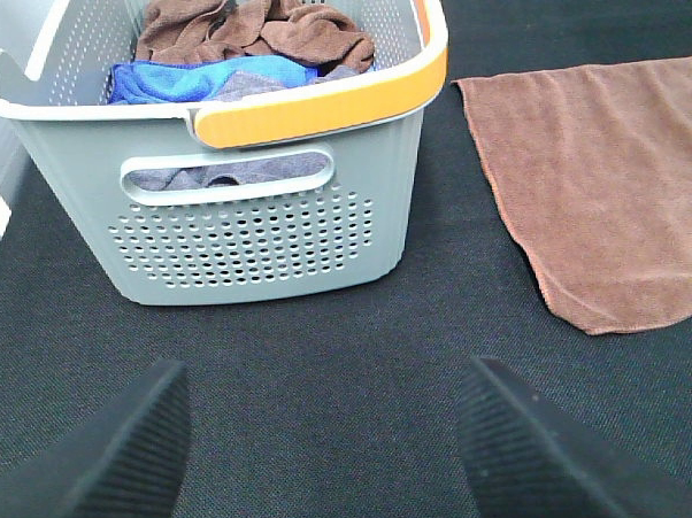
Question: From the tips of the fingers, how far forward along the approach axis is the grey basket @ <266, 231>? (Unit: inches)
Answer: Looks like 9.7 inches.

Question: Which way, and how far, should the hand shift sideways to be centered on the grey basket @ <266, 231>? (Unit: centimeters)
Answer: 3.3 centimeters to the left.

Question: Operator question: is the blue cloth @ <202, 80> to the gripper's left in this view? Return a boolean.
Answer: True

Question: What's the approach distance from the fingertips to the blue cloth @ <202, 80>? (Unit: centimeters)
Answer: 39.7 centimeters along the approach axis.

